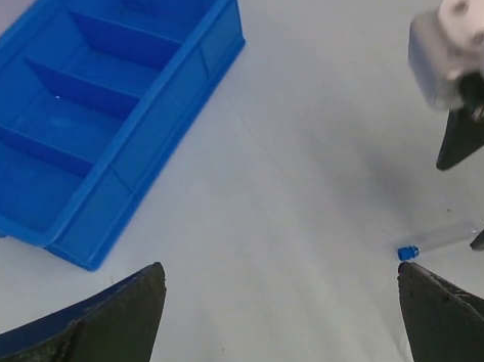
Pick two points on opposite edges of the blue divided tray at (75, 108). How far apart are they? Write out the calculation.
Physical size ≈ 20.2 cm
Opposite edges: (2, 37), (173, 148)
Size in the image = √((173 − 2)² + (148 − 37)²) = 204 px
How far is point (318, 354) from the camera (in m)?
0.35
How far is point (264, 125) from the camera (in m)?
0.46
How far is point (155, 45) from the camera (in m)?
0.45
